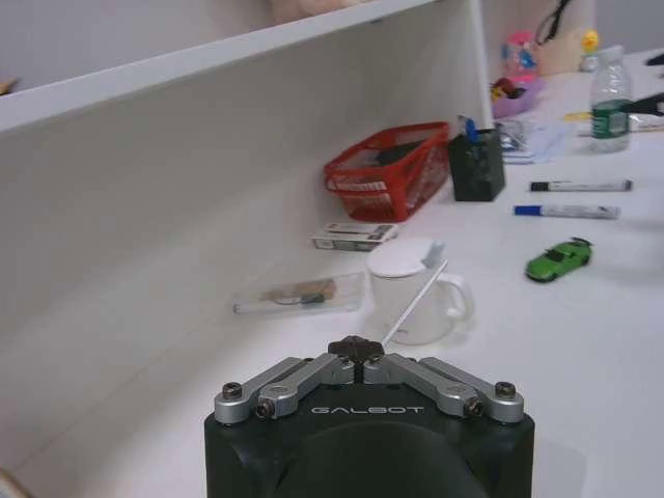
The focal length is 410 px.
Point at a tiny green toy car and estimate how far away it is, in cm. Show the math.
Pixel: (558, 259)
Edges: (527, 276), (590, 245)
Size in pixels = sqrt((590 - 527)^2 + (276 - 245)^2) = 70 px
Real size ≈ 8.5 cm
Distance = focal length * real size / size in pixels = 410 * 8.5 / 70 = 49.8 cm
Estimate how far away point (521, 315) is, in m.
0.453
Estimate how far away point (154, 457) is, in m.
0.429
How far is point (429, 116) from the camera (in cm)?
84.3
